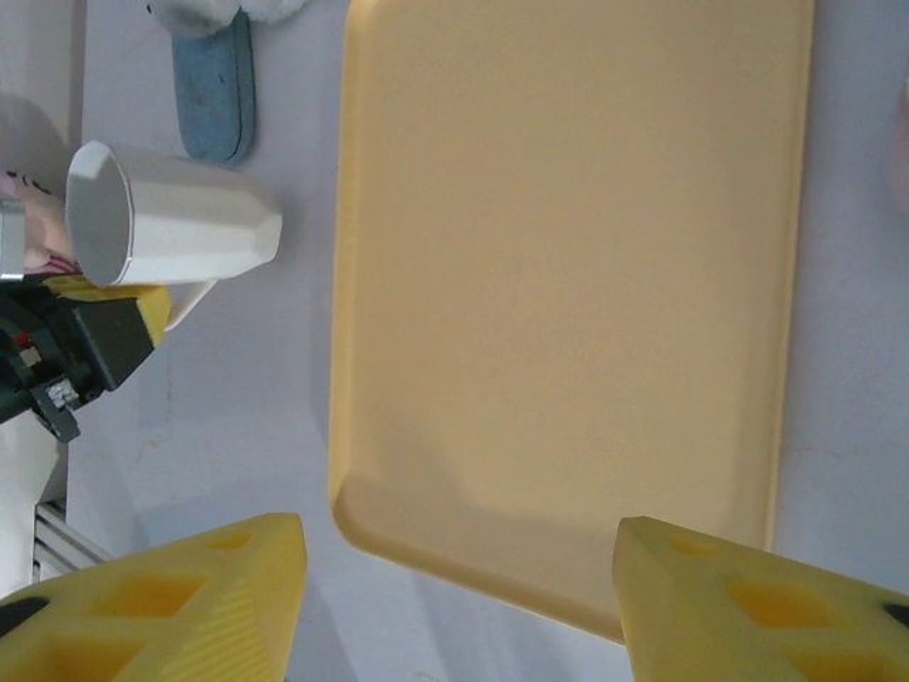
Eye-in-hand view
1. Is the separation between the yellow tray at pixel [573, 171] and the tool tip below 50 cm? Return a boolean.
true
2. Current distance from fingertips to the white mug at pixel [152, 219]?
about 0.294 m
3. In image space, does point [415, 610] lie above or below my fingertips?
below
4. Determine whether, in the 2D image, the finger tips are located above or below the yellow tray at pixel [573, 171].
below
